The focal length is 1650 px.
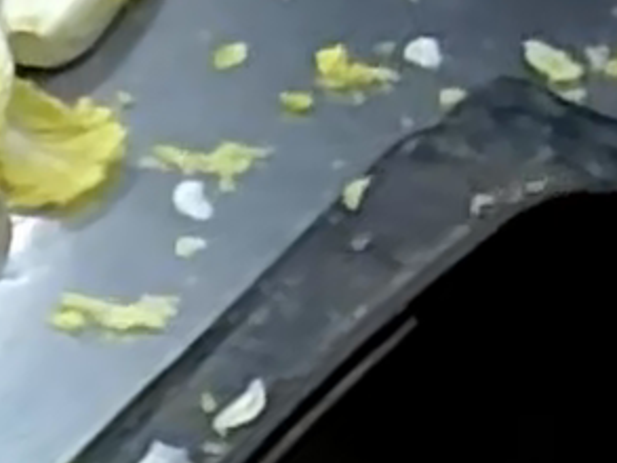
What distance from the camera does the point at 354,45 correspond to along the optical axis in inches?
41.43

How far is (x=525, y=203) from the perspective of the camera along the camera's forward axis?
0.720m

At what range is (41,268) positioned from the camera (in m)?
0.885

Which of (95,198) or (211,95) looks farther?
(211,95)

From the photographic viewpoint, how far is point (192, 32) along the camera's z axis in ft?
3.435

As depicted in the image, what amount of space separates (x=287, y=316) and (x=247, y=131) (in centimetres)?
35.6

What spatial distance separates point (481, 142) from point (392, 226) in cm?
8.0

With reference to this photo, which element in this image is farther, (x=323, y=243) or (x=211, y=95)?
(x=211, y=95)

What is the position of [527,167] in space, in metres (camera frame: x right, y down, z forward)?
(0.095, -0.028, 0.747)

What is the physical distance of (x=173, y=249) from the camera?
0.913 metres

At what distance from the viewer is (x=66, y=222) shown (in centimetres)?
90.8

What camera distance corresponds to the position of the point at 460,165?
2.417 feet

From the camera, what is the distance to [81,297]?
860mm

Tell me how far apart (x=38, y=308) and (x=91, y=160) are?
0.110 m

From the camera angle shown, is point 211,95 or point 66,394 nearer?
point 66,394

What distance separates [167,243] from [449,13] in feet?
0.966

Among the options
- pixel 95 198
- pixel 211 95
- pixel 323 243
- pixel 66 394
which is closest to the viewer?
pixel 323 243

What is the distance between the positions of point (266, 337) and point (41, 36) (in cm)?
38.8

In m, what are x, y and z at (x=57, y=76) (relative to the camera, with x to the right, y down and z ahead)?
(-0.154, -0.096, 1.008)

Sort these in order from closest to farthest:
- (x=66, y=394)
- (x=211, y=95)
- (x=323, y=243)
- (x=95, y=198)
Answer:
(x=323, y=243) < (x=66, y=394) < (x=95, y=198) < (x=211, y=95)

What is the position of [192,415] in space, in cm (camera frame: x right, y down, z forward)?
(-4.3, 6.8, 61.1)

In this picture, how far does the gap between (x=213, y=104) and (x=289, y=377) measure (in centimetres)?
40.3
